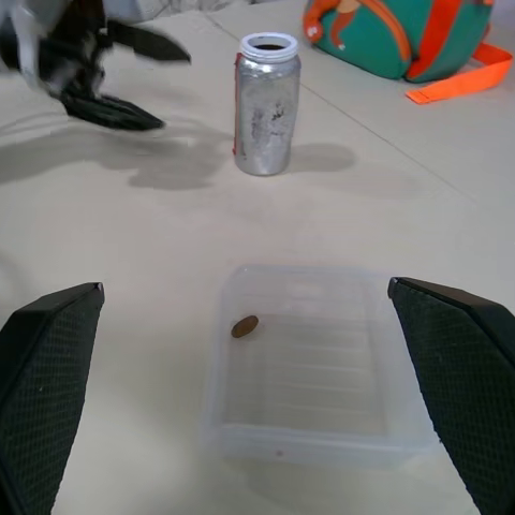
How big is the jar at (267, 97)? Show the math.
Physical size ≈ 11.2 cm
Edges: (265, 175), (269, 33)
Apparent size = sqrt((269 - 265)^2 + (175 - 33)^2) = 142 px
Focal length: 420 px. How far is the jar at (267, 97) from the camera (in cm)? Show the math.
Distance from the camera = focal length * physical size / apparent size = 420 * 11.2 / 142 = 33.1 cm
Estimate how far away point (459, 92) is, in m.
0.464
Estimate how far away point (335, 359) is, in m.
0.242
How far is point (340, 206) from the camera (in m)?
0.340
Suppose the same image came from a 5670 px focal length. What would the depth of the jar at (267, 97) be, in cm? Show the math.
Distance from the camera = focal length * physical size / apparent size = 5670 * 11.2 / 142 = 447.2 cm
